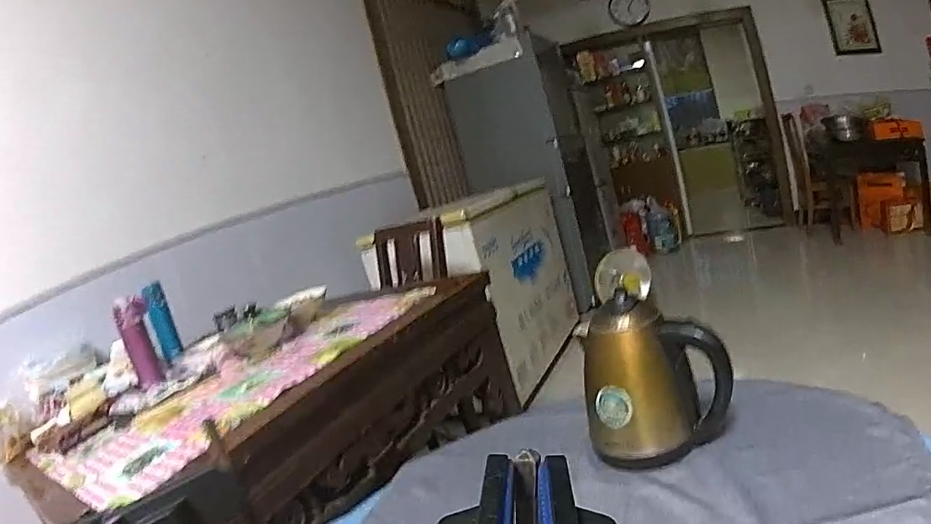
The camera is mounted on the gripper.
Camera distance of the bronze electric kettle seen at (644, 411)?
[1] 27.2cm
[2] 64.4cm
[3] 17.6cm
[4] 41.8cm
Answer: [2]
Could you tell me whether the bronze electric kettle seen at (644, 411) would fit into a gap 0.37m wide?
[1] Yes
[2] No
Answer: [1]
